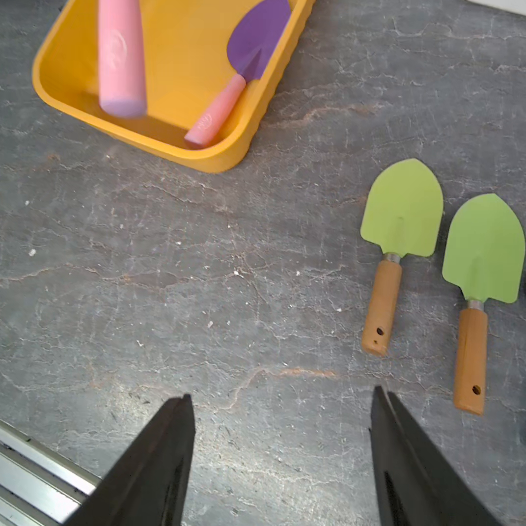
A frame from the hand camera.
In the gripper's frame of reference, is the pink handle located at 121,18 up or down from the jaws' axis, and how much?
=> Up by 10.7 cm.
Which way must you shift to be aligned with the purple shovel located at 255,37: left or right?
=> Left.
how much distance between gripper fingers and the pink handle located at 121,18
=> ~20.6 cm.
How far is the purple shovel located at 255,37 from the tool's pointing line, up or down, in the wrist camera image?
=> Up by 11.1 cm.
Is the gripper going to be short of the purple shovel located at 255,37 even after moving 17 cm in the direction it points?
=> Yep.
